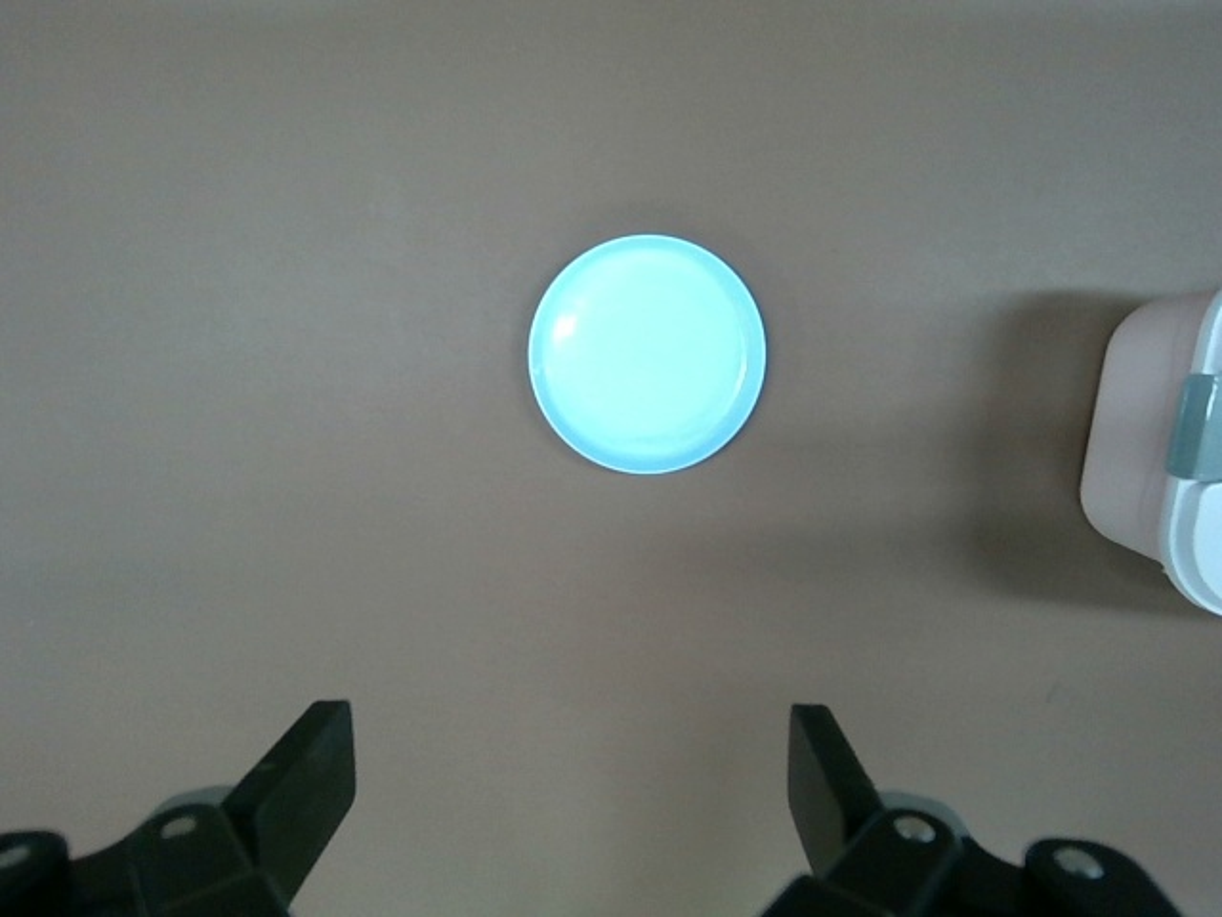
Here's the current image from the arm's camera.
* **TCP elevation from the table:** 45.1 cm
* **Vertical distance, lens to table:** 60.5 cm
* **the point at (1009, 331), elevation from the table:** 0.0 cm
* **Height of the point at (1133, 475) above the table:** 8.2 cm
